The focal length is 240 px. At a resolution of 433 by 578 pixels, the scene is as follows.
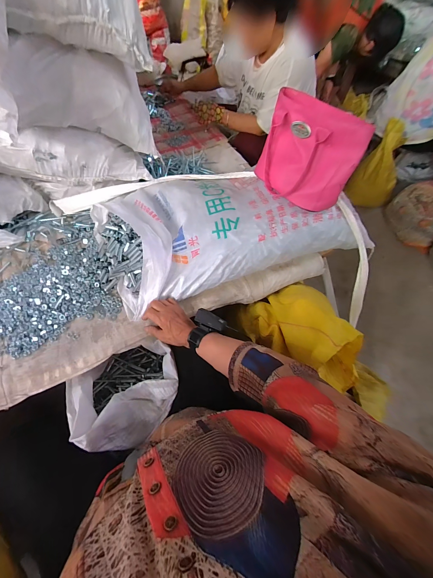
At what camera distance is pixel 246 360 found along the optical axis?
457 mm

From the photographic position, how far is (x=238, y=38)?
1103mm

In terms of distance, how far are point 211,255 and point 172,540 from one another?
494mm

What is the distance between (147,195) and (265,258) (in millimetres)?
435

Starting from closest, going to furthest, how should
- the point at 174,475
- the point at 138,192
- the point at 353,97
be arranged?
the point at 174,475, the point at 138,192, the point at 353,97

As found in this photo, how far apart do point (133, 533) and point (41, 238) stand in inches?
32.91

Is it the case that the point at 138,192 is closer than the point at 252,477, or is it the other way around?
the point at 252,477

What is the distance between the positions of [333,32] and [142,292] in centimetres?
175.4

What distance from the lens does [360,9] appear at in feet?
4.351

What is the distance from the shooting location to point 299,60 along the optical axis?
3.005 ft

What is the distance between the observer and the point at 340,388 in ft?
2.223

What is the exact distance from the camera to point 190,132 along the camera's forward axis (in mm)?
1150

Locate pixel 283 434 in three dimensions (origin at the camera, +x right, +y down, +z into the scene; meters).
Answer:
(0.077, 0.169, 0.283)

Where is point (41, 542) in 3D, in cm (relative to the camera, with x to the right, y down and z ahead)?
(-47.3, 68.5, 66.1)

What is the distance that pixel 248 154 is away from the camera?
1.146m

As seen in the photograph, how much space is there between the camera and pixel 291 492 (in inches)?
8.67

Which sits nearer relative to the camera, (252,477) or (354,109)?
(252,477)

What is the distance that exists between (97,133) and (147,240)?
36.6 cm

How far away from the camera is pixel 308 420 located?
288 millimetres

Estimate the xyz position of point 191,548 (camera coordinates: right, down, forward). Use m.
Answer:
(-0.023, 0.233, 0.220)

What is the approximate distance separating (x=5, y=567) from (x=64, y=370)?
0.364m

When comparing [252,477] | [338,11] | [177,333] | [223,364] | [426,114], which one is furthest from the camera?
[338,11]

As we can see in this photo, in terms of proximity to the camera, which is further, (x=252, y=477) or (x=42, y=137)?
(x=42, y=137)
